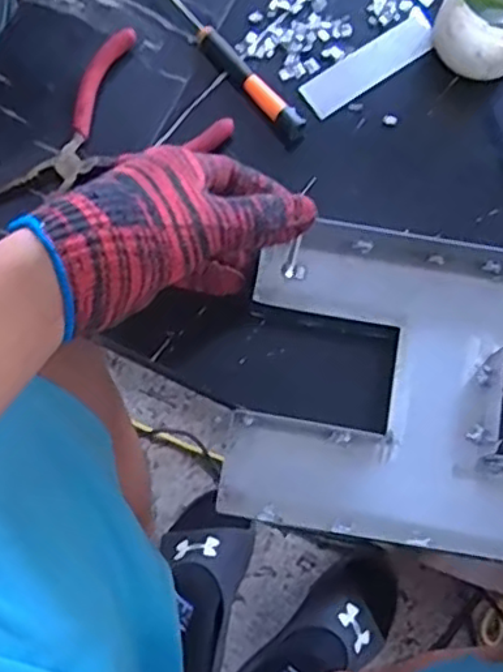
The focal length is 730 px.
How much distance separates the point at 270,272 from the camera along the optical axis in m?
0.46

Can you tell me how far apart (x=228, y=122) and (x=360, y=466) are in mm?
232

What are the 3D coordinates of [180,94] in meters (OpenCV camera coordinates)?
(-0.047, -0.158, 0.488)

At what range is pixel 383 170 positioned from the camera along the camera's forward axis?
48.2 cm

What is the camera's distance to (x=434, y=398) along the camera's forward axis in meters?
0.44

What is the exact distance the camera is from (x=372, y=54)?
0.50 metres

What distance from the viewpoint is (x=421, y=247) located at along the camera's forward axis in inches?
18.43

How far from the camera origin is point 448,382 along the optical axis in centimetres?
44.6

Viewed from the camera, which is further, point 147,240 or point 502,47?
point 502,47

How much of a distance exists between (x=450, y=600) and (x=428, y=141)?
0.70 m

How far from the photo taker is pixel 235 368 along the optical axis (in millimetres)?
448

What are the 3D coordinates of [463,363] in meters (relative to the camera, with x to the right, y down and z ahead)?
(0.129, 0.017, 0.449)

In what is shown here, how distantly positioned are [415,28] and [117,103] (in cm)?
20.7

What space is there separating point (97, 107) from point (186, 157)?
124 mm

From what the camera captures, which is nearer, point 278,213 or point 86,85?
point 278,213

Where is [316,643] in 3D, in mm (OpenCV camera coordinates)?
(78, 371, 868)

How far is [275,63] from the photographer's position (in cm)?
49.6

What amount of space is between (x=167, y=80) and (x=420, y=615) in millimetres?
776

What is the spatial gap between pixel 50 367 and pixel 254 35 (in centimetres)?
27.8

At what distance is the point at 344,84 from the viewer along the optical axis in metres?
0.49

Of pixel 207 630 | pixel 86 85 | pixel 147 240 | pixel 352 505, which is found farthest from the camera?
pixel 207 630

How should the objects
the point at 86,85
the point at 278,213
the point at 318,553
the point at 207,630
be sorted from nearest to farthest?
the point at 278,213
the point at 86,85
the point at 207,630
the point at 318,553

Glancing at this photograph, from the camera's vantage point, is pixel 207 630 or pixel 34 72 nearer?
pixel 34 72
